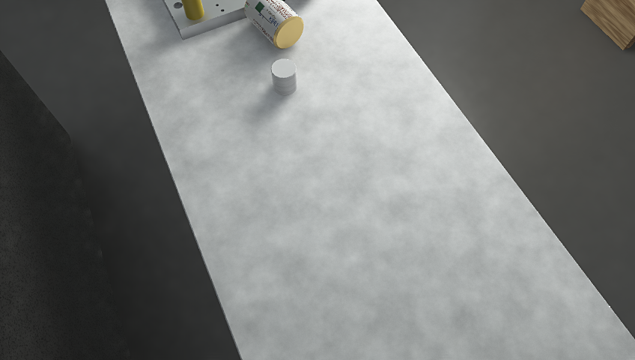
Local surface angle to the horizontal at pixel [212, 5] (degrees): 1 deg
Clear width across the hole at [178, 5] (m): 0.019 meters
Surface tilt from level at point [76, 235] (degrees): 90 deg
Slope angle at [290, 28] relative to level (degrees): 90 deg
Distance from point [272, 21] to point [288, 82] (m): 0.131 meters
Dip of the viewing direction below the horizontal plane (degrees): 62 deg
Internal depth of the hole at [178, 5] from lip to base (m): 0.008 meters
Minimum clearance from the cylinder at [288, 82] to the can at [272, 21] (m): 0.057 meters
